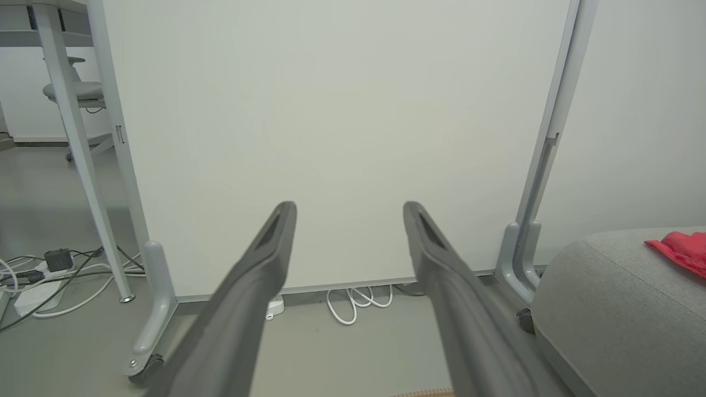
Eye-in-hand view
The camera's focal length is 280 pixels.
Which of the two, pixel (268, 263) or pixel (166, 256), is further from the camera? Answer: Pixel (166, 256)
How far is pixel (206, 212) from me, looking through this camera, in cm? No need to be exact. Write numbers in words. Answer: Sixty-five centimetres
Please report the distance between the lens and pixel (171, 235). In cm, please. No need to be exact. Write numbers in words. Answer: Sixty-six centimetres
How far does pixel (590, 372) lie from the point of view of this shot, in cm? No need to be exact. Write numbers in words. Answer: Forty-eight centimetres
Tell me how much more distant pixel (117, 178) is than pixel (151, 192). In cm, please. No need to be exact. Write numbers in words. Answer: One hundred twelve centimetres
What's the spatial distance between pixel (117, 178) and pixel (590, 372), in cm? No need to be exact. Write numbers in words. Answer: Two hundred thirty centimetres
